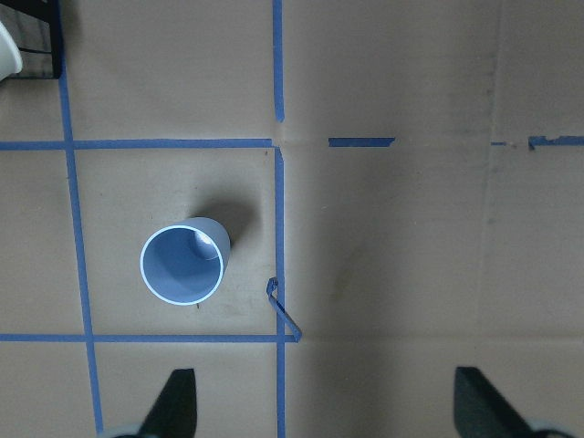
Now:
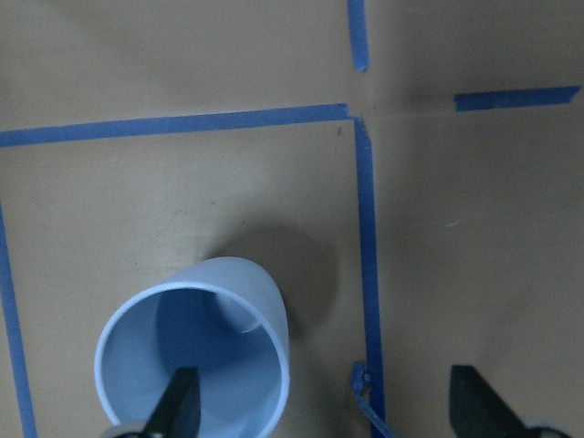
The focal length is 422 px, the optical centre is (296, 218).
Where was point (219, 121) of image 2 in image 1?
[201, 143]
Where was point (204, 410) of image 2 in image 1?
[186, 289]
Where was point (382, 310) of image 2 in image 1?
[286, 251]
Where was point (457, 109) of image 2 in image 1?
[330, 145]
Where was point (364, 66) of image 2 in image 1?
[281, 119]
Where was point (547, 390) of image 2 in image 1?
[373, 299]
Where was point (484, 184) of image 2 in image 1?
[342, 187]
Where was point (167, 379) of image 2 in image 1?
[171, 276]
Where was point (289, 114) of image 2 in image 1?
[239, 142]
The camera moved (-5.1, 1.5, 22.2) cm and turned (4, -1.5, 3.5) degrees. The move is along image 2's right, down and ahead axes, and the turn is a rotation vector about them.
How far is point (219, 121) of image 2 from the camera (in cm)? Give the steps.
Same point in image 1: (201, 143)
Lens distortion: small
Without the rotation = (201, 143) rotated by (-4, 1.5, -3.5) degrees = (210, 179)
Shift in y = 179 - 121 = 58 px
Pixels from centre = 179 - 218 = -39 px
Depth = (focal length * move down - pixels from centre * move ahead) / shift = (422 * 1.5 - (-39) * 22.2) / 58 = (633 - (-865.8)) / 58 = 1498.8 / 58 = 25.8 cm
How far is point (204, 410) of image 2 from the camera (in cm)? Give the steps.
Same point in image 1: (186, 289)
Lens distortion: small
Without the rotation = (186, 289) rotated by (-4, 1.5, -3.5) degrees = (202, 325)
Shift in y = 325 - 410 = -85 px
Pixels from centre = 325 - 218 = 107 px
Depth = (focal length * move down - pixels from centre * move ahead) / shift = (422 * 1.5 - 107 * 22.2) / (-85) = (633 - 2375.4) / (-85) = -1742.4 / (-85) = 20.5 cm
